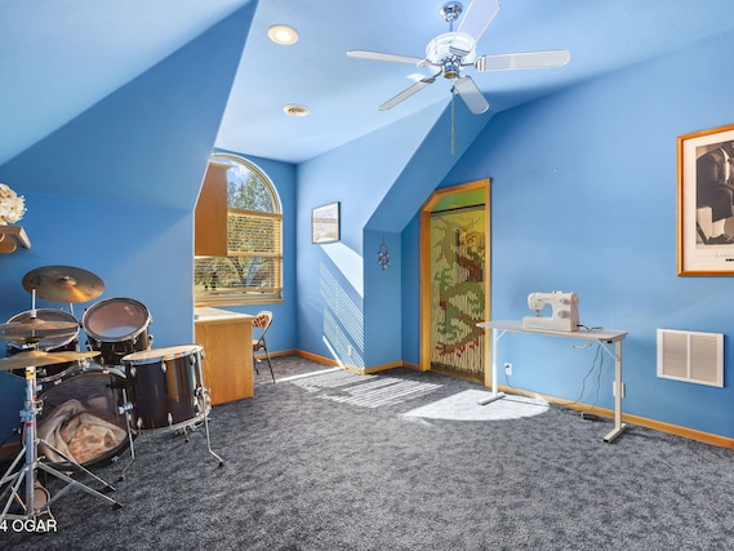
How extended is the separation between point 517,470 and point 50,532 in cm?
247

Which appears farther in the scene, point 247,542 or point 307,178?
point 307,178

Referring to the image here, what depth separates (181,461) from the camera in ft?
8.44

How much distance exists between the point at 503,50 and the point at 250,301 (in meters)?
4.22

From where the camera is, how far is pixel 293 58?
292 centimetres

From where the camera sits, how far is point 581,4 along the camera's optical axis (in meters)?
2.31

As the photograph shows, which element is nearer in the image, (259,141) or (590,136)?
(590,136)

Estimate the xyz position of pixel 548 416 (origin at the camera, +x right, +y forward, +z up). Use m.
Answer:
(1.54, 3.29, -1.19)

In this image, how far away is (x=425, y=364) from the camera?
494 centimetres

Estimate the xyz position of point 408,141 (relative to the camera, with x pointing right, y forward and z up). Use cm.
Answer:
(44, 415, 142)

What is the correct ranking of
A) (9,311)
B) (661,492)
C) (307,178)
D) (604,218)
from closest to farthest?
(661,492), (9,311), (604,218), (307,178)

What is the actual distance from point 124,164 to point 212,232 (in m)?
0.92

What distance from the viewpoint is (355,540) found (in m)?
1.78

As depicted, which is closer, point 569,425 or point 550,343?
point 569,425

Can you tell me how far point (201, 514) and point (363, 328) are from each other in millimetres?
2922

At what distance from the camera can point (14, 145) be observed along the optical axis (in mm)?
2390

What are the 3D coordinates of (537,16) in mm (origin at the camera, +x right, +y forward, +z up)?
(1055, 2410, 1605)

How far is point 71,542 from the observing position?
1.80 metres

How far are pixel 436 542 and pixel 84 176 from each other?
10.5 ft

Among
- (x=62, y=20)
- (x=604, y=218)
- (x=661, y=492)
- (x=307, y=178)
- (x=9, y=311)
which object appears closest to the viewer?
(x=62, y=20)

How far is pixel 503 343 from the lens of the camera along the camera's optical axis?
13.3ft

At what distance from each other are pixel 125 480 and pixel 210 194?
232cm

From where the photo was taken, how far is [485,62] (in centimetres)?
225
